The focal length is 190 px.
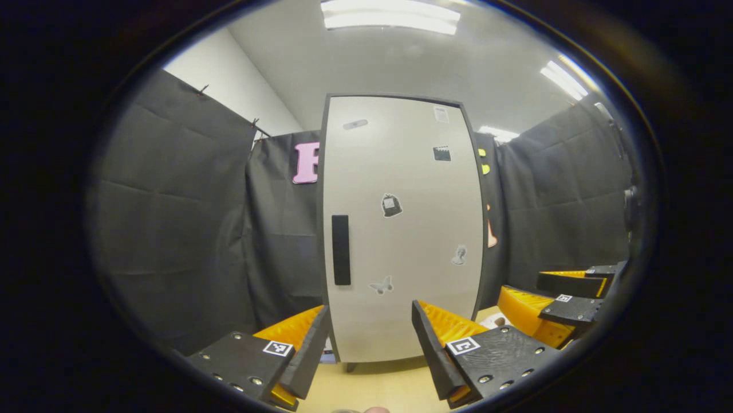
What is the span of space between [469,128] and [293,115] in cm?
284.1

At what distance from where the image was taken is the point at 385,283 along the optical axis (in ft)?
1.21

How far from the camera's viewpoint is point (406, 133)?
0.41m

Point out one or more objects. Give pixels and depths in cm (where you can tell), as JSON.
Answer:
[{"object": "tall pale grey cabinet door", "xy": [400, 229], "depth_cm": 38.2}, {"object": "black rectangular handle", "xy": [341, 249], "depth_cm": 37.2}, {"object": "light wooden tabletop", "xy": [373, 390]}]

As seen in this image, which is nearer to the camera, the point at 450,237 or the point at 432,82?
the point at 450,237

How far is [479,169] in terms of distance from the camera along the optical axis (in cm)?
39.6

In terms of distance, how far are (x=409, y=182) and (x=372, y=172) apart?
3.36 inches

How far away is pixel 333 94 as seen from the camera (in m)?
0.43

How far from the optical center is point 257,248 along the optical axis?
96.5cm

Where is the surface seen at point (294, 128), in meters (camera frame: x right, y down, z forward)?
(-1.091, -1.422, 2.453)

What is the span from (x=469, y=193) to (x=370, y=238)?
0.890 ft

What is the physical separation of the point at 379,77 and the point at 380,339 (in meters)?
2.51

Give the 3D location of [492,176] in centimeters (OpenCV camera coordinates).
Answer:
(82.9, -24.4, 96.9)

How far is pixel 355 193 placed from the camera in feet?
1.28

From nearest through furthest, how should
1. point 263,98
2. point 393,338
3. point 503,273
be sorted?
point 393,338, point 503,273, point 263,98

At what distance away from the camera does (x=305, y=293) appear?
36.77 inches

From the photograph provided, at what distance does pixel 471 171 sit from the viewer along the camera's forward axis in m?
0.40

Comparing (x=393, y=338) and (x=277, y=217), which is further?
(x=277, y=217)
